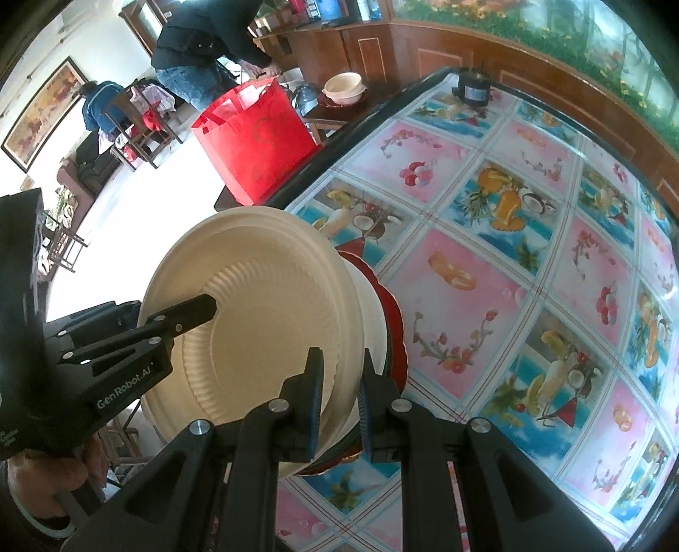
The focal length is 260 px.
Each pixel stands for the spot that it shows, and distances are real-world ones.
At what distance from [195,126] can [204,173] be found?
1.357 metres

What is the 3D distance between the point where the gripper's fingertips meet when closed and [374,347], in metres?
0.020

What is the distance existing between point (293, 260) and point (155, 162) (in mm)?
3016

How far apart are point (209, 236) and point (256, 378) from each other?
0.093m

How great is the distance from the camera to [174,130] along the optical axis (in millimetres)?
2235

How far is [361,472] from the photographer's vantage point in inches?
7.43

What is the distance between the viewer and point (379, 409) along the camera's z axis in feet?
0.251

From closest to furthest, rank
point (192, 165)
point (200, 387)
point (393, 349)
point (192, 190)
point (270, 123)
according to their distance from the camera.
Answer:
1. point (200, 387)
2. point (393, 349)
3. point (270, 123)
4. point (192, 190)
5. point (192, 165)

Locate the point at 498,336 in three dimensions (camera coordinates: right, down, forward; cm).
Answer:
(14.7, 4.5, 20.4)

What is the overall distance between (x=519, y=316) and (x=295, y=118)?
64.3 cm

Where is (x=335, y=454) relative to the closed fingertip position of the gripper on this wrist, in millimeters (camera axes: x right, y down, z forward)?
(-2, 74, 19)

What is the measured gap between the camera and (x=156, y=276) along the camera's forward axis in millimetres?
137

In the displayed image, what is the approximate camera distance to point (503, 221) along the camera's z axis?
24.1 centimetres

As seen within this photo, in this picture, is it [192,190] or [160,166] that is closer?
[192,190]

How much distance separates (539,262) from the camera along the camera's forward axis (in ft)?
0.706

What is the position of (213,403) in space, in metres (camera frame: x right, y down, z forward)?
(-0.081, 0.076, 0.147)

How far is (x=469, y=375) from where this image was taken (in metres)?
0.200

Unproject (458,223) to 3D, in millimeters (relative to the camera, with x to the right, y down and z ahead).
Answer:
(130, -68, 253)

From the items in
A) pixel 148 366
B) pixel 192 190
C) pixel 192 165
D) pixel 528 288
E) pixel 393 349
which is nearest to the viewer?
pixel 148 366

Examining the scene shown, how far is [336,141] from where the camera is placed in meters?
0.340

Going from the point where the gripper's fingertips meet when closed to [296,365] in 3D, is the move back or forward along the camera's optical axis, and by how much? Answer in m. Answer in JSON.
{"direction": "forward", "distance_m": 0.019}

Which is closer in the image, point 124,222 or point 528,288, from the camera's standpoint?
point 528,288

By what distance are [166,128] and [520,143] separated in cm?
287.7

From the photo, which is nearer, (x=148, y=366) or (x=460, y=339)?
(x=148, y=366)

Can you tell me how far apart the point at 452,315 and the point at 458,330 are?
15 millimetres

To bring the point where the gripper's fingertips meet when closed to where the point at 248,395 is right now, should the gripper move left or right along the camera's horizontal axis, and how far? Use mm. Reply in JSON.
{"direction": "left", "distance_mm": 58}

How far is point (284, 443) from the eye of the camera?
0.216 feet
